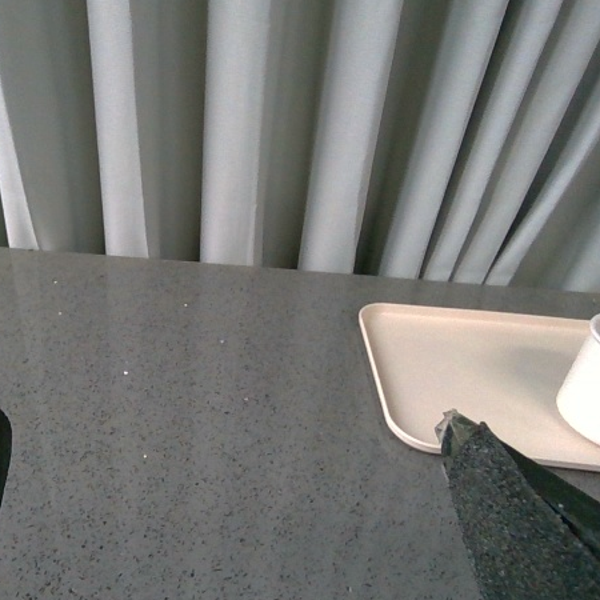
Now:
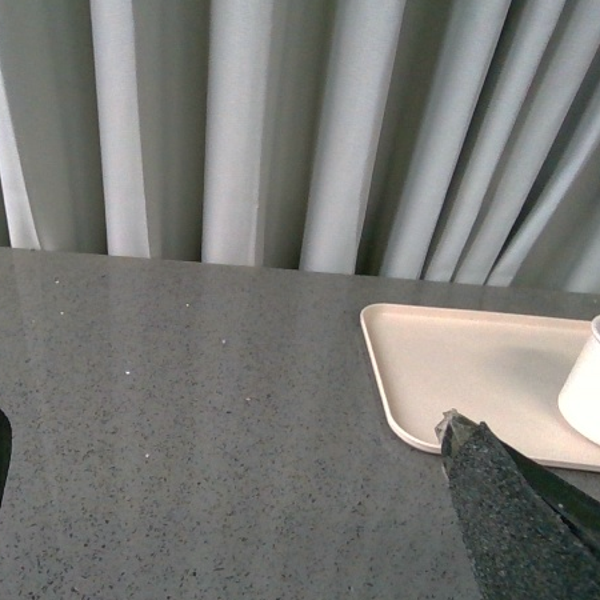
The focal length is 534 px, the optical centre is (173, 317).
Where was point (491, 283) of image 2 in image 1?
[490, 282]
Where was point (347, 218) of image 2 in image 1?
[345, 217]
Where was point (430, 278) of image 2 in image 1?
[428, 277]
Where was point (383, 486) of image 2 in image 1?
[381, 486]
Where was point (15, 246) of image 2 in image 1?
[13, 246]
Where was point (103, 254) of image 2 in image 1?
[101, 253]
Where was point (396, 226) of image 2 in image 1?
[395, 225]
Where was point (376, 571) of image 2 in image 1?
[374, 571]
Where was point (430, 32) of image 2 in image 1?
[427, 31]
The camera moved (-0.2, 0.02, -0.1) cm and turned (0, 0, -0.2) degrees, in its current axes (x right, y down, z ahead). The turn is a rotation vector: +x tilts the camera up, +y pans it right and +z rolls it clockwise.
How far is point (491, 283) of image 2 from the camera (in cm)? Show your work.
Match in image 1: (490, 282)
Lens distortion: small
Corrected for the turn = (490, 282) rotated by (0, 0, 0.2) degrees = (490, 283)
Disparity in x = 490 − 491 = -1 px, too small to triangulate
Depth by eye ≈ 67.6 cm
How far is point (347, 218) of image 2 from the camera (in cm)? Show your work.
Match in image 1: (345, 217)
Lens distortion: small
Corrected for the turn = (345, 217) rotated by (0, 0, 0.2) degrees = (345, 218)
Disparity in x = 345 − 347 = -2 px, too small to triangulate
Depth by eye ≈ 65.3 cm
